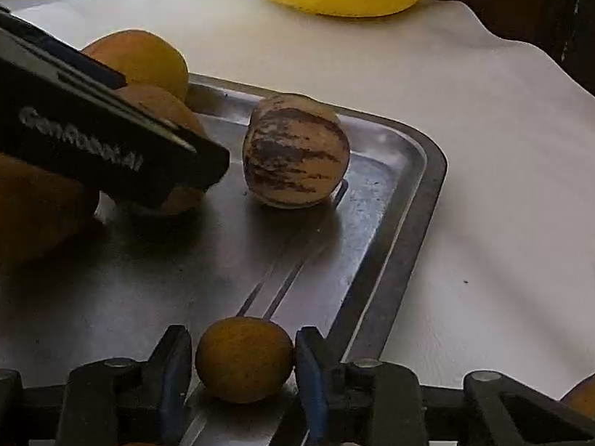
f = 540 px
Not the length, the width: how wide is the large striped melon-like fruit at (294,142) in cm? Answer in a sentence.
The large striped melon-like fruit at (294,142) has a width of 4.4 centimetres.
